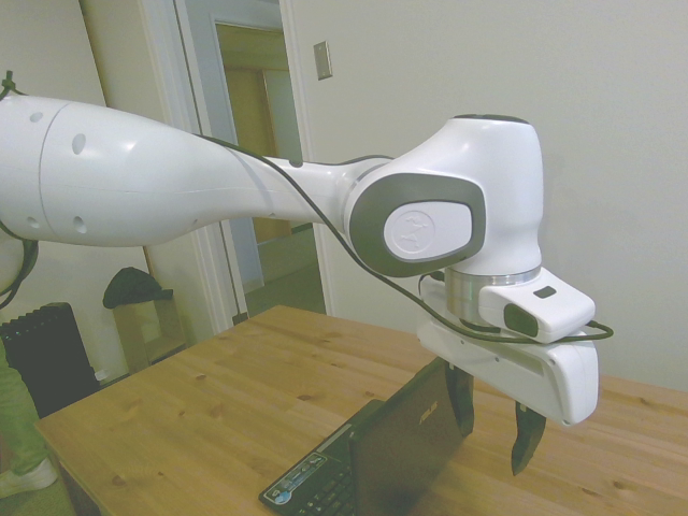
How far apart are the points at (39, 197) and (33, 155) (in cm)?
2.7
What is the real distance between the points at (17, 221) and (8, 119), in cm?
6.8
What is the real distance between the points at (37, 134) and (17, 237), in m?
0.087
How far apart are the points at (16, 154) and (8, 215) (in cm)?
4.5
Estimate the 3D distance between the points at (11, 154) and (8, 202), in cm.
3.3
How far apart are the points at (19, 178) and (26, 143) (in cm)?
2.4
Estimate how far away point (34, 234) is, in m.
0.308
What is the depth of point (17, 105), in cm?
28.5
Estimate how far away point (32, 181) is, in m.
0.277
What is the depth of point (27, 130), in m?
0.277
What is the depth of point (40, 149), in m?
0.278
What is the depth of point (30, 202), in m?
0.283
